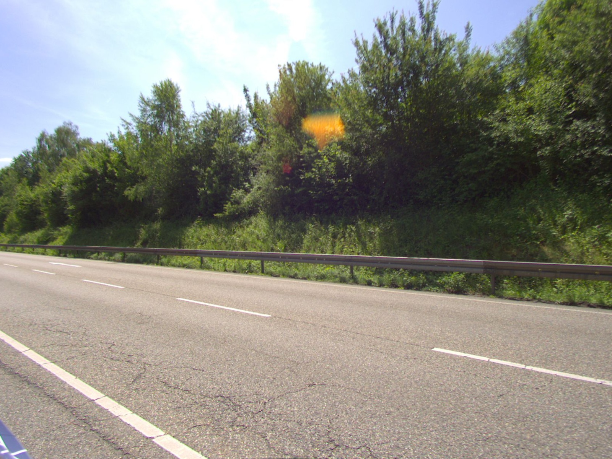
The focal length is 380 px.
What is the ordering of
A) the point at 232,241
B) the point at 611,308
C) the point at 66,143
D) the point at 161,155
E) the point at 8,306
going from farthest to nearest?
the point at 66,143, the point at 161,155, the point at 232,241, the point at 8,306, the point at 611,308

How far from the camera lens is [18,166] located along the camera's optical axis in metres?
68.3

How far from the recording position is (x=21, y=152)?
68704mm

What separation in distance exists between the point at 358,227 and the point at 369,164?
249cm

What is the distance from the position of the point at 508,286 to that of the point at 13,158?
278 ft

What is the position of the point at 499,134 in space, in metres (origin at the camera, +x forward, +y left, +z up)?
(12.80, -6.36, 3.04)

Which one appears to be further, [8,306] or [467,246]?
[467,246]

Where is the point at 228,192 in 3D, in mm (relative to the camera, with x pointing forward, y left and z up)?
(21745, 4450, 2067)

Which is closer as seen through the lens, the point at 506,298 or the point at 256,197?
the point at 506,298

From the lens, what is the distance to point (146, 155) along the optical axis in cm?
2500

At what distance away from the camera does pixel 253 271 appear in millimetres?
14496

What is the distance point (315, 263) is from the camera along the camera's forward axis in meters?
14.0

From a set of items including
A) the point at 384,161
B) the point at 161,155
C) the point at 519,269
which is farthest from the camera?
the point at 161,155

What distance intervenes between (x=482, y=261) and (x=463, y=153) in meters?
6.80

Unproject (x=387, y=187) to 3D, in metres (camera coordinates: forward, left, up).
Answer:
(15.07, -3.19, 1.58)

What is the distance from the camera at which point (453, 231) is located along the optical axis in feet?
39.7

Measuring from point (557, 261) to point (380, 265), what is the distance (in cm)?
421

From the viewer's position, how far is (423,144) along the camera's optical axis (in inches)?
564

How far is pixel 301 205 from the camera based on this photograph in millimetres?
18609

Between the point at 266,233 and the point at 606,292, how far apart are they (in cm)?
1214

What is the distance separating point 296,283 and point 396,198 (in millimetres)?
6571

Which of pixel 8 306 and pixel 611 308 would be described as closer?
pixel 611 308

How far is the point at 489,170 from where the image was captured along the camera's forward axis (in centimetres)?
1308
